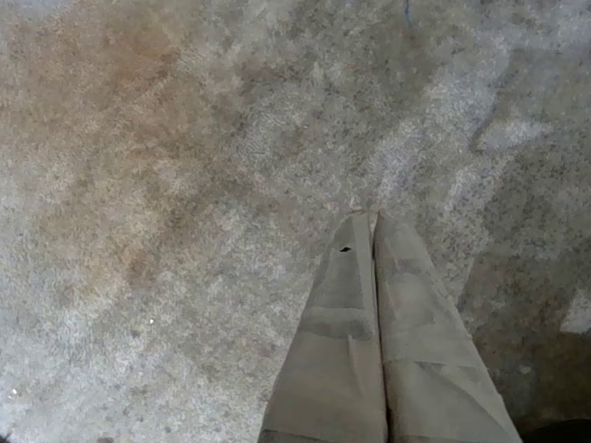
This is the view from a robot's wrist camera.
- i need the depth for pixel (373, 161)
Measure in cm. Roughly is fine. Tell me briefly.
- The estimated depth of pixel (373, 161) from the camera is 49cm.
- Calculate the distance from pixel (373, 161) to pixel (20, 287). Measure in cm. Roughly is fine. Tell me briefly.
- As the crow flies, pixel (373, 161) to pixel (20, 287) is 38cm.
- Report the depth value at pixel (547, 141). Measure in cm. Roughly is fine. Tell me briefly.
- The estimated depth of pixel (547, 141) from the camera is 48cm.
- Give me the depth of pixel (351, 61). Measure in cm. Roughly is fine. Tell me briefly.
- The camera is separated from pixel (351, 61) by 49cm.
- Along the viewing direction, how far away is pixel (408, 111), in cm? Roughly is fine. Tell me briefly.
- The range from the camera to pixel (408, 111) is 49cm.
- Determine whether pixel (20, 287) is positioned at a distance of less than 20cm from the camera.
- nope
